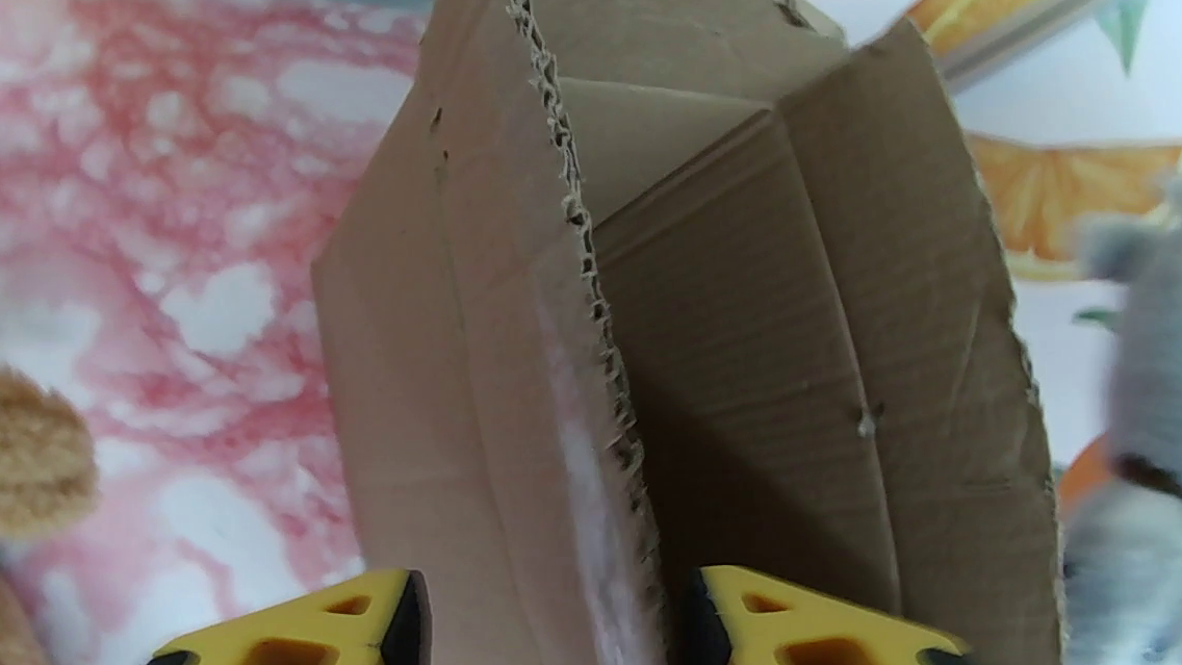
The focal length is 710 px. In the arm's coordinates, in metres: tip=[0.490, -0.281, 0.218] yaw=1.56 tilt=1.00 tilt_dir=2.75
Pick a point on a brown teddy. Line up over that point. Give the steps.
Brown teddy: pixel (1, 465)
Going straight down, the gripper lands at: (266, 545)
Offset right in the image ≈ -0.094 m
Offset up in the image ≈ 0.009 m
Image right, in the arm's axes = (cos(yaw), sin(yaw)) = (cos(1.56), sin(1.56)) = (0.011, 1.000)
Image up, in the arm's axes = (-sin(yaw), cos(yaw)) = (-1.000, 0.011)
Move = offset right × image right + offset up × image up = -0.094 × (0.011, 1.000) + 0.009 × (-1.000, 0.011) = (-0.010, -0.094) m
Target = tip + move = (0.490, -0.281) + (-0.010, -0.094) = (0.480, -0.375) m
Length of the move = √((-0.010)² + (-0.094)²) = 0.095 m
Already lined up (within 0.02 m)? 0.095 ≥ 0.02, so no
